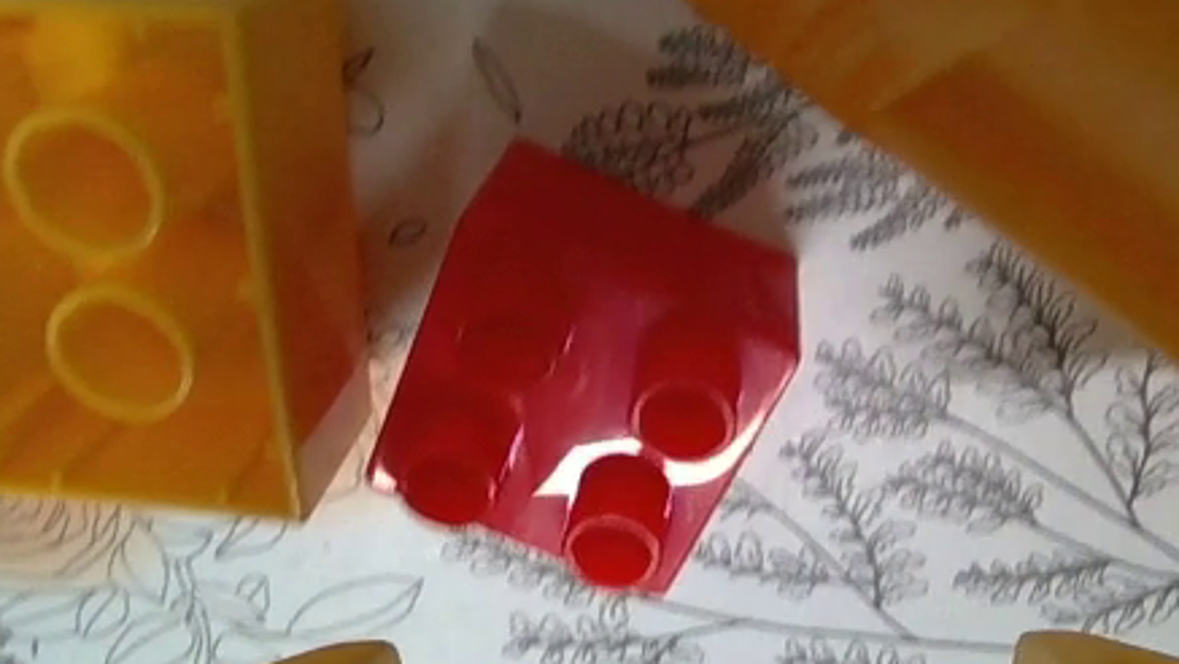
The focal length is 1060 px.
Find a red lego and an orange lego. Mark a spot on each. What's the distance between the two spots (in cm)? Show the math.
Red lego: at (608, 349), depth ~ 9.2 cm
Orange lego: at (109, 128), depth ~ 8.4 cm
Difference in the image plane ~ 4.3 cm
Depth difference = 9.2 - 8.4 = 0.8 cm
Distance = sqrt(difference in the image plane**2 + depth difference**2) = sqrt(4.3**2 + 0.8**2) = 4.4 cm
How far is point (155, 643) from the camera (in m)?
0.138
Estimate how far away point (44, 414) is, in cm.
9.9
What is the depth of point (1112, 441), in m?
0.114
